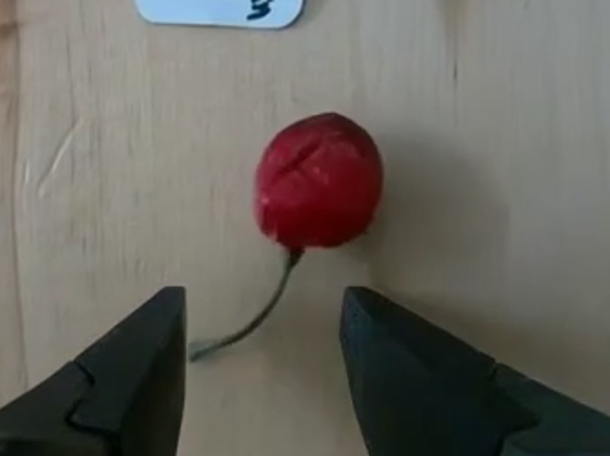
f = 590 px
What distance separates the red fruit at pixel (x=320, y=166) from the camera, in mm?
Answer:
98 millimeters.
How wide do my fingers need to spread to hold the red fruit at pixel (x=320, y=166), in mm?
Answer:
21 millimeters.
